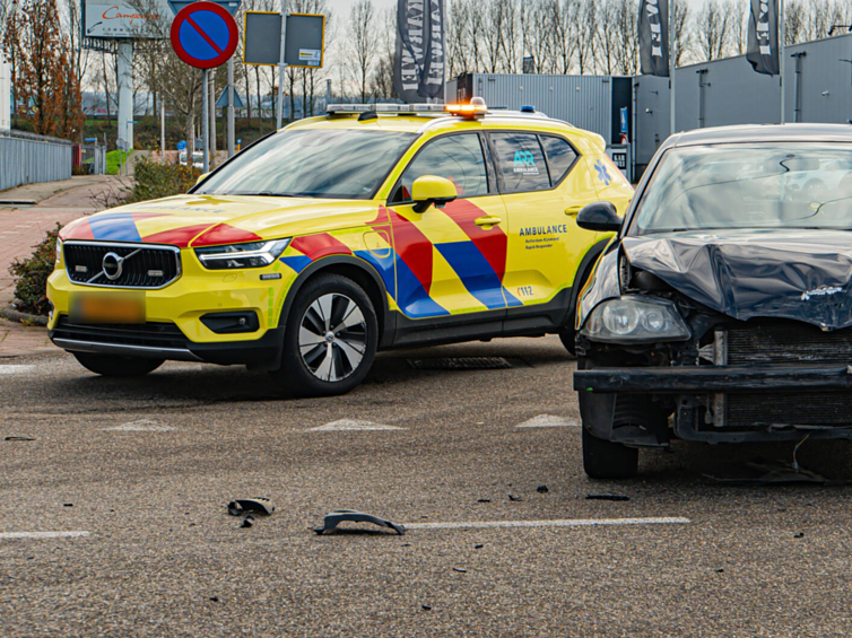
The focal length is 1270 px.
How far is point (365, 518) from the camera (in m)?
4.742
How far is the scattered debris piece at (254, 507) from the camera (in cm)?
499.2
